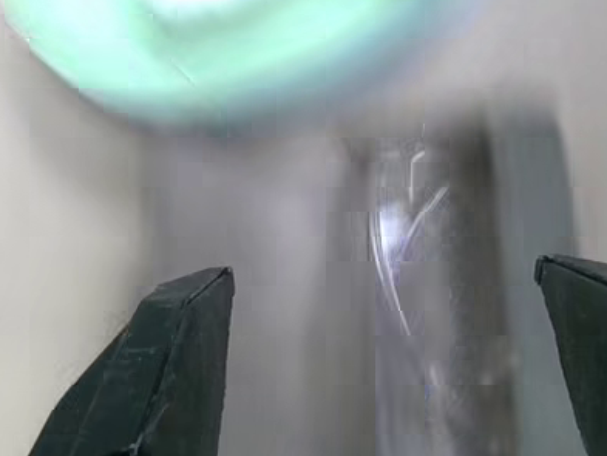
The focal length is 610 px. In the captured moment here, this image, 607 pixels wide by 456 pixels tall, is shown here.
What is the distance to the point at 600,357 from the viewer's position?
0.082 metres

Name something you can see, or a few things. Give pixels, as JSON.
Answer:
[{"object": "clear glasses", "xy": [413, 303]}]

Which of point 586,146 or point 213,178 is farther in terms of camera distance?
point 213,178

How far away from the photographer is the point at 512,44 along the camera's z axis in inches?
6.40

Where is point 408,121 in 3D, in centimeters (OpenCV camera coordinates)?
(2.9, -3.0, 17.0)

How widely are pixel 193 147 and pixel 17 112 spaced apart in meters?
0.077

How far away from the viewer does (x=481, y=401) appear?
0.154 metres

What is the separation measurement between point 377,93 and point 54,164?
0.380 feet

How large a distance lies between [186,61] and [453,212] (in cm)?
10.0

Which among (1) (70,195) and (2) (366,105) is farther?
(1) (70,195)

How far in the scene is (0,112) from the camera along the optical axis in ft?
0.741

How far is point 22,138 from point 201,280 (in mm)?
157

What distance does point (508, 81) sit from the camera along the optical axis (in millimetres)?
160

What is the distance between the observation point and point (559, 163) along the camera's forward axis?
15.3 cm

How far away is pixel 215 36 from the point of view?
19.7 centimetres

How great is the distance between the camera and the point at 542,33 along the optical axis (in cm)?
16.1

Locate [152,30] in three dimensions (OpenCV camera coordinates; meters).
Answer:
(-0.051, -0.067, 0.205)

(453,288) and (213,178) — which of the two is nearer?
(453,288)
